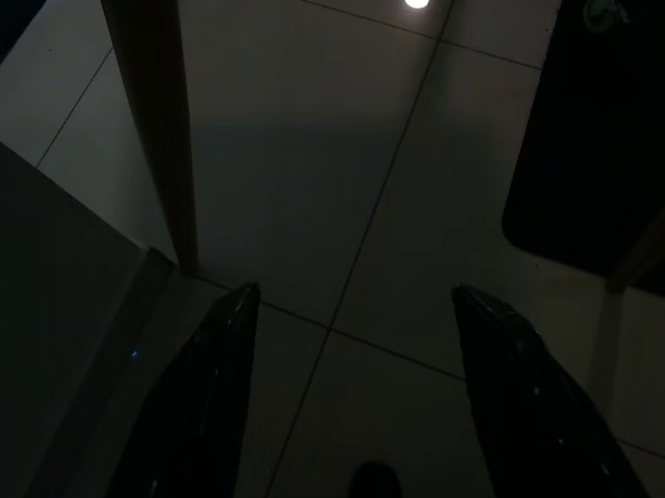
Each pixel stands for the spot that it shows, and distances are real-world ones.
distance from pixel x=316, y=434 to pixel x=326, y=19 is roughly 76.9 cm
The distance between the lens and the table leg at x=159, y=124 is 38.2 cm.
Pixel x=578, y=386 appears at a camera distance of 7.9 cm.
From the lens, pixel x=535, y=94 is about 83.6 cm away.
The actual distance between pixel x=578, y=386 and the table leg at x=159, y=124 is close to 38.3 cm.
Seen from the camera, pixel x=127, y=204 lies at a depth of 76.6 cm.
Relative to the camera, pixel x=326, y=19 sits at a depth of 88.9 cm.
